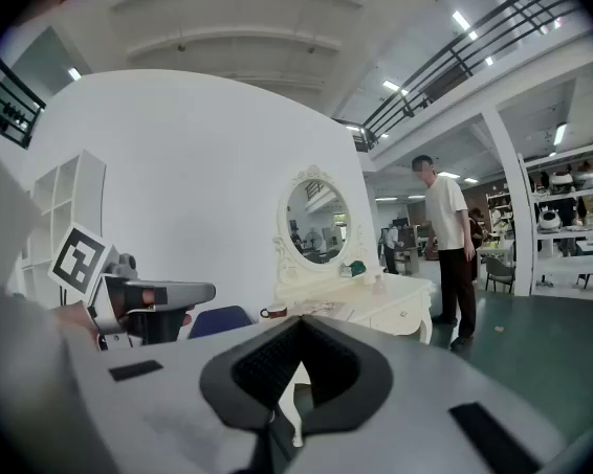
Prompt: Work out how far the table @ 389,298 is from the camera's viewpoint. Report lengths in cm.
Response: 68.3 cm.

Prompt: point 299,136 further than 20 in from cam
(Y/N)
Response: Y.

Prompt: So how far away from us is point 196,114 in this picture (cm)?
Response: 81.2 cm.

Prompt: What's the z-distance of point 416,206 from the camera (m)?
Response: 5.194 m.

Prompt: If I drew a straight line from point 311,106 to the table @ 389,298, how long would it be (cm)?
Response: 600.3 cm.

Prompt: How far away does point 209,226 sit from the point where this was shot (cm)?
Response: 82.2 cm.

